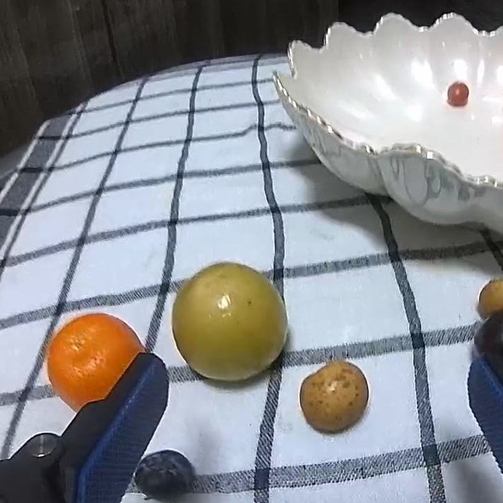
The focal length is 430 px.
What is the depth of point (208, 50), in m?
0.605
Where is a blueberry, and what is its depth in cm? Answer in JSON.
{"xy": [164, 473], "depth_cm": 12.9}
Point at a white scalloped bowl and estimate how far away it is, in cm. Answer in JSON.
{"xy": [463, 184], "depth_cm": 17.7}
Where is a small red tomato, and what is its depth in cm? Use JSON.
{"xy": [457, 93], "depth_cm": 34.2}
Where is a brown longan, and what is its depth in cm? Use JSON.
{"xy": [334, 395], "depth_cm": 14.6}
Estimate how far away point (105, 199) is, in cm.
27.4
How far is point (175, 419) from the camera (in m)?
0.160
